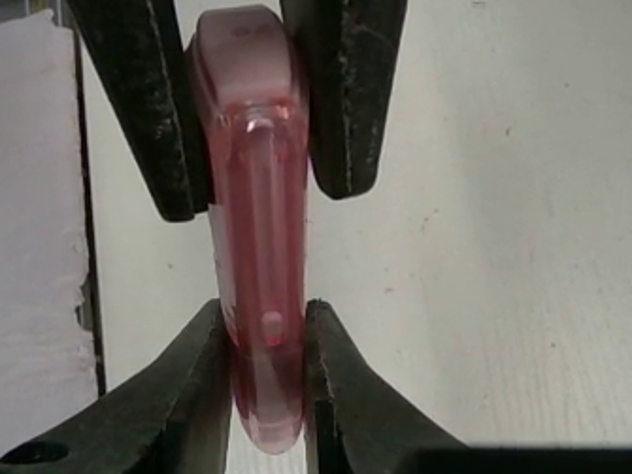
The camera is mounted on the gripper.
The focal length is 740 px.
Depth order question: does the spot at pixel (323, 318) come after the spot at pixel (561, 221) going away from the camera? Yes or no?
no
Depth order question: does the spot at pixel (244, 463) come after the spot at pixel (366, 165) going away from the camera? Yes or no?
yes
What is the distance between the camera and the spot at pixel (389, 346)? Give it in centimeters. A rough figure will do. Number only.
32
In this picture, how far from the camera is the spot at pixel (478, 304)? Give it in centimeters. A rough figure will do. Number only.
32
